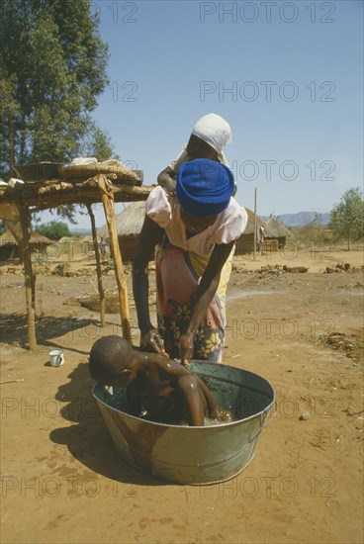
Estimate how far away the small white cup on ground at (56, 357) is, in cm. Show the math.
Opposite edges: (56, 349), (56, 367)
Physical size ≈ 19.9 cm
Size in pixels = 367 − 349 = 18 px
Focal length ≈ 400 px
Distance = focal length × physical size ÷ size in pixels = 400 × 19.9 ÷ 18 = 442.2 cm
